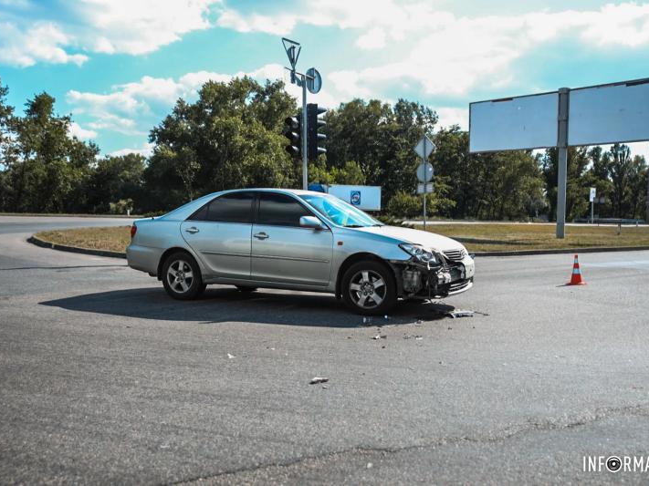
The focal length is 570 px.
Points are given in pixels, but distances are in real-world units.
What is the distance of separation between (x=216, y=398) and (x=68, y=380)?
4.17ft

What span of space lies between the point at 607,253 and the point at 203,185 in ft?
156

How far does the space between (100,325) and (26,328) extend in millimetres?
760

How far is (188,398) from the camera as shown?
3.97 m

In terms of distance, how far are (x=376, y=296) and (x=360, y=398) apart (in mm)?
3240

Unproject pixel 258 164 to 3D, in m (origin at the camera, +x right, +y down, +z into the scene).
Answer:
(-6.73, -8.05, 58.19)

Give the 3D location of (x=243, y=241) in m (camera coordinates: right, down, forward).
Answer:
(-1.14, -0.03, 7.98)

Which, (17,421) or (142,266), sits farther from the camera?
(142,266)

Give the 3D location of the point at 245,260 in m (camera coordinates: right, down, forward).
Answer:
(-1.10, 0.24, 7.96)

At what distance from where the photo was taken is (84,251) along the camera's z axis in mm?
15676

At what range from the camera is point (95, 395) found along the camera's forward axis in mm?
4015

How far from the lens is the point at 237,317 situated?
7.09 meters

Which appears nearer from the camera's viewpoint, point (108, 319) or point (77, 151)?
point (108, 319)

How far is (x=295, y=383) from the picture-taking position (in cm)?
433

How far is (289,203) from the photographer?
26.1 feet

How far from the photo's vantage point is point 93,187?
224ft

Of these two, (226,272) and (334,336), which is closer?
(334,336)

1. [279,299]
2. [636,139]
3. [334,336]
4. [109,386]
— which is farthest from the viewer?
[636,139]

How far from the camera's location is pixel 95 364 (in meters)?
4.83

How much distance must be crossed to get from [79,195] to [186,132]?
16.4 meters

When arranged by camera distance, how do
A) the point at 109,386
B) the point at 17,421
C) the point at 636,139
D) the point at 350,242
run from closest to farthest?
the point at 17,421, the point at 109,386, the point at 350,242, the point at 636,139

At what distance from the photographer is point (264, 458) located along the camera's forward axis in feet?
9.92

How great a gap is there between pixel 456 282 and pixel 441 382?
315cm
